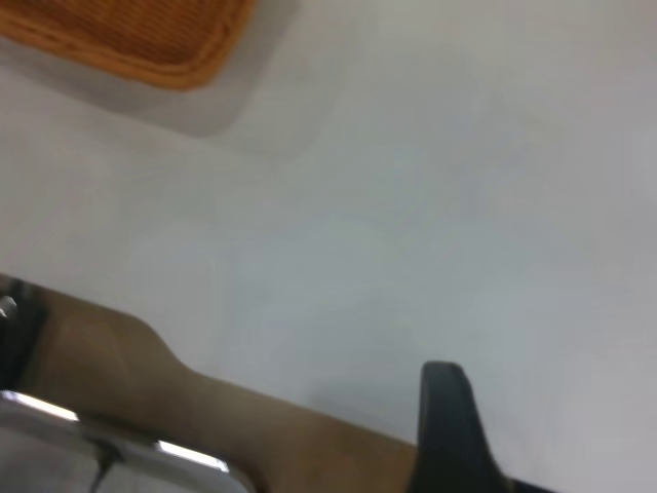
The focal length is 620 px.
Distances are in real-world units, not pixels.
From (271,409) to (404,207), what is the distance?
18.8cm

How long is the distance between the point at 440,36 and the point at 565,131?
0.13 meters

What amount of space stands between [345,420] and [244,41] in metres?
0.30

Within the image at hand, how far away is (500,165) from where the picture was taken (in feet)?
1.64

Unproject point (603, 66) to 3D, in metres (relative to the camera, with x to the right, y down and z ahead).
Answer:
(0.229, -0.152, 0.516)

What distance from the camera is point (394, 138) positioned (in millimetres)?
497

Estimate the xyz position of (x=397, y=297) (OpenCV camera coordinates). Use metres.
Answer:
(0.057, 0.035, 0.479)

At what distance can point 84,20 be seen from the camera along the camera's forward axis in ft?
1.60

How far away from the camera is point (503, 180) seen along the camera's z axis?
0.50 metres

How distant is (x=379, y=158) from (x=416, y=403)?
190 mm

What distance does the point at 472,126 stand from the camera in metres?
0.50

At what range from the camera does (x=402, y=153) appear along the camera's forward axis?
0.49 meters

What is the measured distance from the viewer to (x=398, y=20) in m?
0.51

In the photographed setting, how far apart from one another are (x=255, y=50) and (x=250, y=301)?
199 millimetres

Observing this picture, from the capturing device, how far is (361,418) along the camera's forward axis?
0.46 m

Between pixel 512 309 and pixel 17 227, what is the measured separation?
1.242 ft

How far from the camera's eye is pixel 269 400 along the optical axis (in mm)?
469

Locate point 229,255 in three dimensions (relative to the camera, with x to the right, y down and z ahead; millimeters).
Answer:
(-71, 3, 476)
